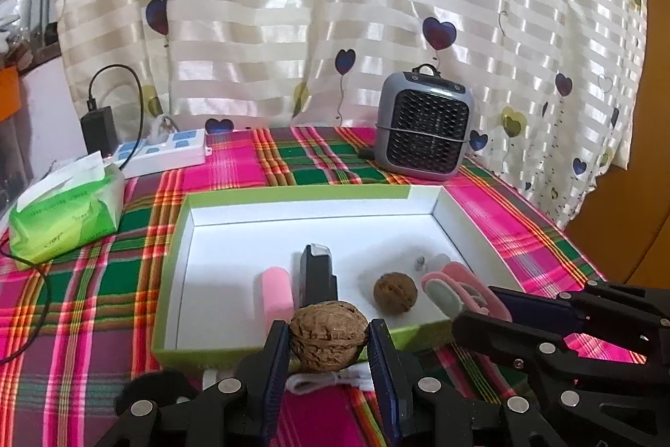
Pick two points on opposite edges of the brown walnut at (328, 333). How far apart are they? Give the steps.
Actual size ≈ 2.8 cm
Endpoints: (326, 301), (332, 371)
Size in pixels = √((332 − 326)² + (371 − 301)²) = 70 px
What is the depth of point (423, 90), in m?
0.293
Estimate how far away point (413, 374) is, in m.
0.084
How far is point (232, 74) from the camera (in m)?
0.369
